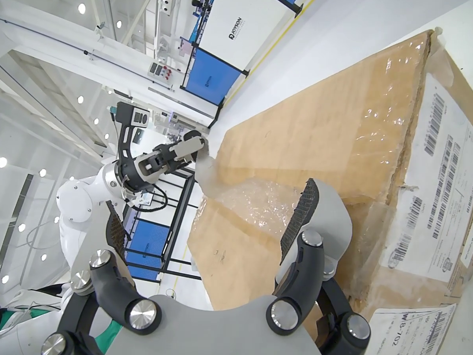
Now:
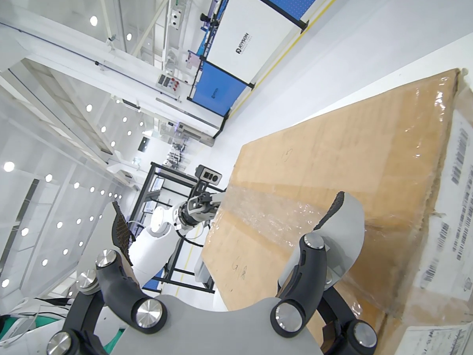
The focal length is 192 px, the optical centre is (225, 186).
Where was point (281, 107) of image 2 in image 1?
[275, 95]
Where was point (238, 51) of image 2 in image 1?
[231, 36]
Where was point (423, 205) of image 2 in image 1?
[388, 180]
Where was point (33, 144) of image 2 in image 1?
[25, 138]
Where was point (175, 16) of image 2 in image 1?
[166, 1]
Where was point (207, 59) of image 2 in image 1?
[200, 45]
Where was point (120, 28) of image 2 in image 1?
[108, 15]
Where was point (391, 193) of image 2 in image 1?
[358, 169]
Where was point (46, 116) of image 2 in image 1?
[36, 109]
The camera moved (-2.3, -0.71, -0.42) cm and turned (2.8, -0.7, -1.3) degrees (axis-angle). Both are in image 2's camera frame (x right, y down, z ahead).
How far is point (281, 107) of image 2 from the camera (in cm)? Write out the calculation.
In image 1: (275, 95)
Lens distortion: small
With the camera's turn undone = (275, 95) rotated by (-2.8, 0.7, 1.3) degrees = (278, 107)
Disparity in x = 278 - 281 = -3 px, too small to triangulate
Depth ≈ 228.5 cm
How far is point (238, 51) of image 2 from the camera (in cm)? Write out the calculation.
In image 1: (231, 36)
Lens distortion: too large to triangulate
Depth ≈ 315.0 cm
